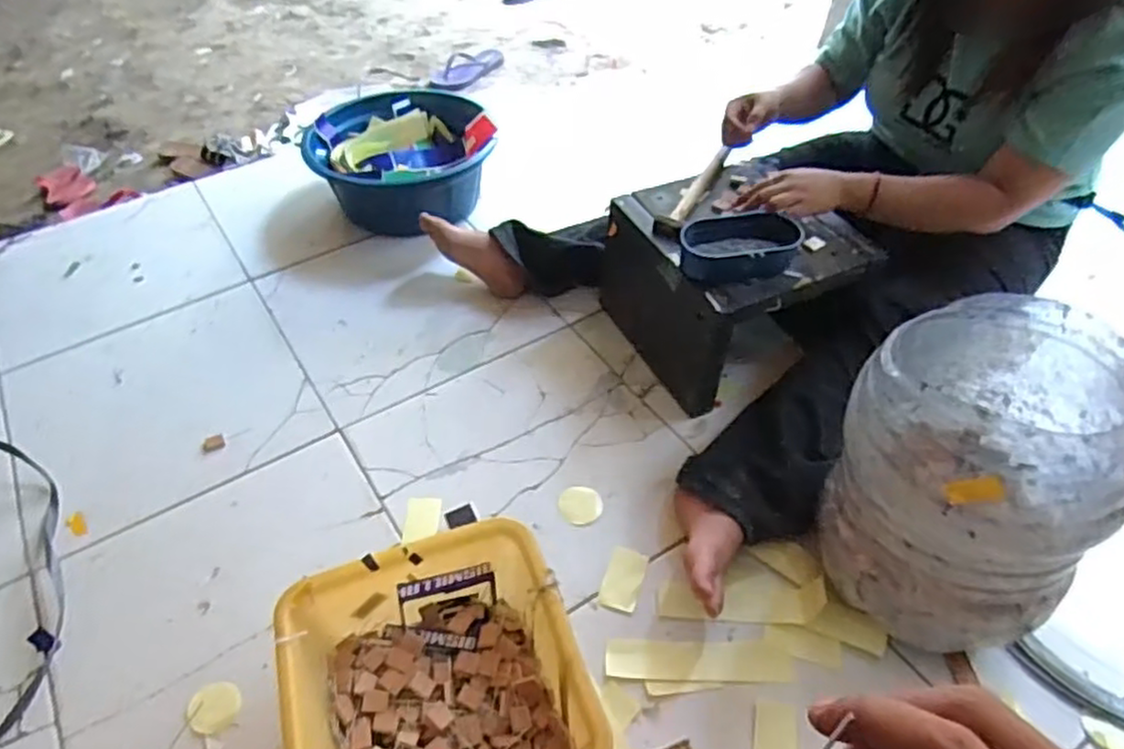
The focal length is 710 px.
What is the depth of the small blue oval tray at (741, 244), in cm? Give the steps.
Edge pixels: (679, 253), (804, 238)
Real size ≈ 16.2 cm
Size in pixels = √((804 − 679)² + (253 − 238)²) = 126 px
Distance = focal length × real size ÷ size in pixels = 710 × 16.2 ÷ 126 = 91.3 cm
